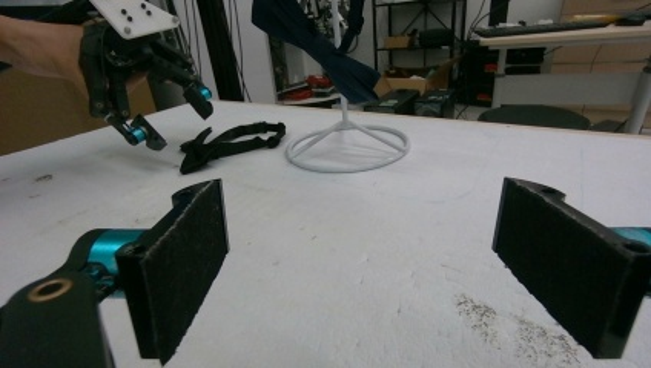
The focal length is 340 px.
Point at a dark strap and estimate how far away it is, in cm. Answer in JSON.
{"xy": [200, 151], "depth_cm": 36.7}
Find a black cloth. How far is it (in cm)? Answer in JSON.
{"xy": [278, 17], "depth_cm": 24.6}
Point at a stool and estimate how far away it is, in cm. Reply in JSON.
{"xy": [536, 115], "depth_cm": 107.3}
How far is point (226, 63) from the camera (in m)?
1.46
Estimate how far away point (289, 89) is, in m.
3.01
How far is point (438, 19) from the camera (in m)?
2.89
